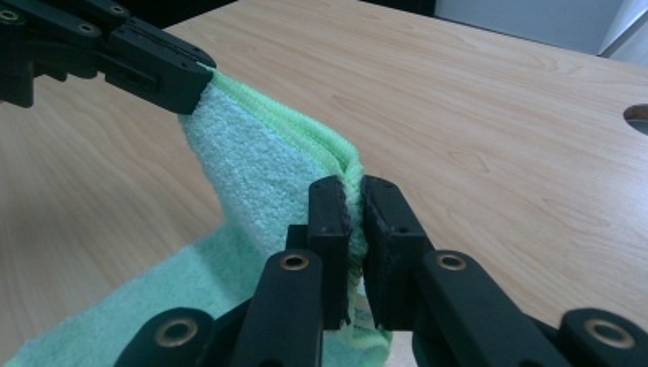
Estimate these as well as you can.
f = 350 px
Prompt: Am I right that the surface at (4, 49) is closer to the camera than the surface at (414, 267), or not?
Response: no

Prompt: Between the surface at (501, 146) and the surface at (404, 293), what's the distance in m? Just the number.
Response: 0.229

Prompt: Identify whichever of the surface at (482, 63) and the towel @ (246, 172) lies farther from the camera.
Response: surface at (482, 63)

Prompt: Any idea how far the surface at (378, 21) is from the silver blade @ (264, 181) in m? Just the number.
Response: silver blade not found

